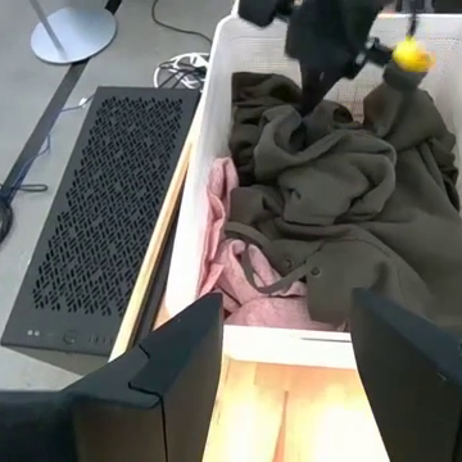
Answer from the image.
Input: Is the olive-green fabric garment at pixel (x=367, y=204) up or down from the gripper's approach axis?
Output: down
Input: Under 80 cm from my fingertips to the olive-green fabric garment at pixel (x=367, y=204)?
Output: yes
